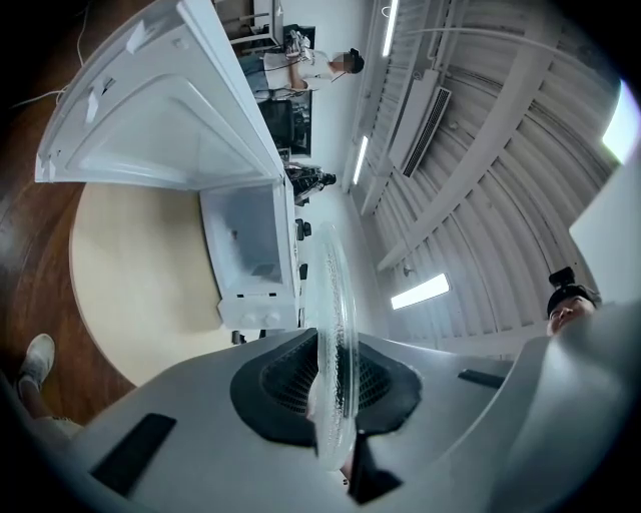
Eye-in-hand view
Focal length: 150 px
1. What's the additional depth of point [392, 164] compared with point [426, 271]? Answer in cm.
50 cm
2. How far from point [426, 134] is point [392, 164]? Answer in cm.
134 cm
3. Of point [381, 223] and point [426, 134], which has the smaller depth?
Point [426, 134]
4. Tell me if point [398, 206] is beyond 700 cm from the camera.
No
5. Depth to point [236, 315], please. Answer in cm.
41 cm
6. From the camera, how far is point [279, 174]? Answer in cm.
31 cm
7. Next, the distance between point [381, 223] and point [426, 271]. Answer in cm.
185 cm
